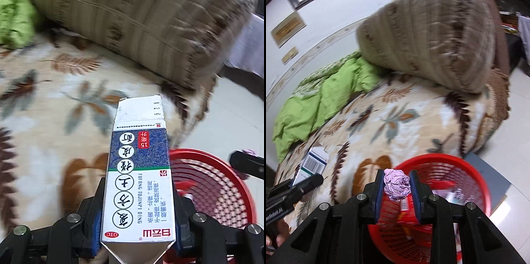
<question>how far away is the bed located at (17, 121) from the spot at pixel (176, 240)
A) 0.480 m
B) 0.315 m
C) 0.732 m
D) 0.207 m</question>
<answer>B)</answer>
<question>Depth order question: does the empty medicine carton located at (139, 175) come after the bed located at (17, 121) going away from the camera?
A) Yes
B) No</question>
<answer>B)</answer>
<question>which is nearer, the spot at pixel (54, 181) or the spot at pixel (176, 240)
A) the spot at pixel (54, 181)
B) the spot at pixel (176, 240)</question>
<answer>B)</answer>
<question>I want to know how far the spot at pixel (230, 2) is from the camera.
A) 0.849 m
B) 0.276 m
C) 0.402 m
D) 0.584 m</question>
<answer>B)</answer>
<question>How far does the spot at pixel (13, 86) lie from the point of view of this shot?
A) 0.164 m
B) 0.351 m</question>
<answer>B)</answer>
